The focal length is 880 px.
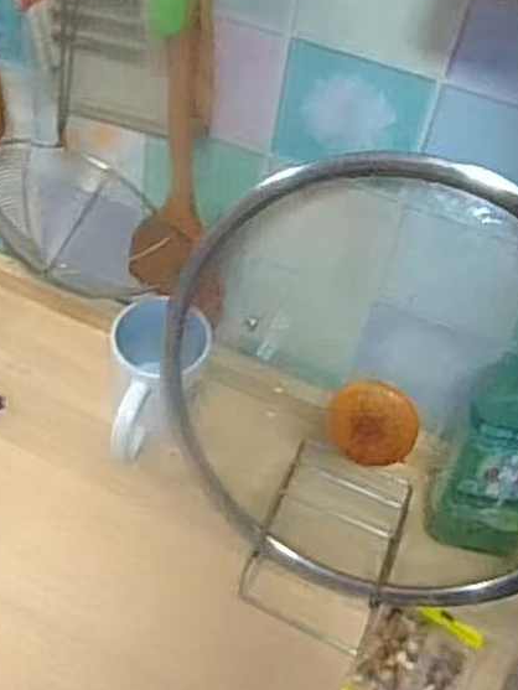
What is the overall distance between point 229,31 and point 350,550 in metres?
0.39

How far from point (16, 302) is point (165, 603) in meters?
0.31

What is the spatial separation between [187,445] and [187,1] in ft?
1.08

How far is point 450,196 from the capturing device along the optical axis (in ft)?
1.89

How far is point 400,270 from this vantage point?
642 mm

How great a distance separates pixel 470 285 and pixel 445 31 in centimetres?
19.0

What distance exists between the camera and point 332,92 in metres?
0.56

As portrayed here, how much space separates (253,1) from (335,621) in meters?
0.44

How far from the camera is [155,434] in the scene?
73.1 centimetres

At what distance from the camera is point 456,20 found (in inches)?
19.51

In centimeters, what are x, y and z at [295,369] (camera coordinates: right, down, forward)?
(3.0, 1.9, 76.2)

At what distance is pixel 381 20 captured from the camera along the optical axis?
1.672ft

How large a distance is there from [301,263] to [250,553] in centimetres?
22.5

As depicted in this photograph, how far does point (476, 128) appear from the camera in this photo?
539mm

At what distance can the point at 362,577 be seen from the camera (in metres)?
0.68

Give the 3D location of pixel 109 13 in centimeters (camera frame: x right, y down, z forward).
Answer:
(-9.6, -21.4, 53.8)

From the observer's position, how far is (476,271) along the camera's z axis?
0.61 metres

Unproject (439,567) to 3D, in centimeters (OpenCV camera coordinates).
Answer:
(13.6, 16.7, 72.0)
